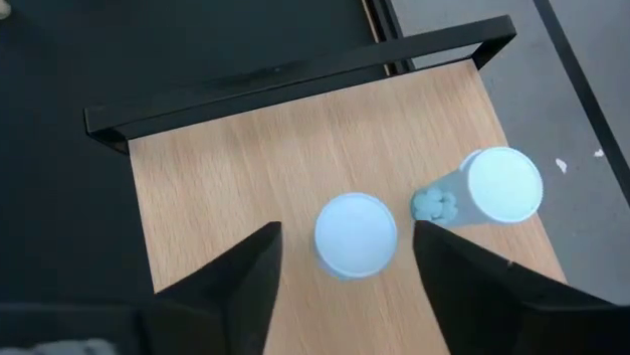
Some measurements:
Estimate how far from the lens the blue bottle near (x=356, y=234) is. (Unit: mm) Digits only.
103
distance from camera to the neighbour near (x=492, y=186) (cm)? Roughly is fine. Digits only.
11
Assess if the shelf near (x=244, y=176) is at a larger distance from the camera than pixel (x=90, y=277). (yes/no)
No.
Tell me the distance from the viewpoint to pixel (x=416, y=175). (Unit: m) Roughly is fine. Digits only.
0.17
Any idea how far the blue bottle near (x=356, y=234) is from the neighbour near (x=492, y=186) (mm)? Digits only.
50
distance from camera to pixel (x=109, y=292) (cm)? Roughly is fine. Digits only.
29
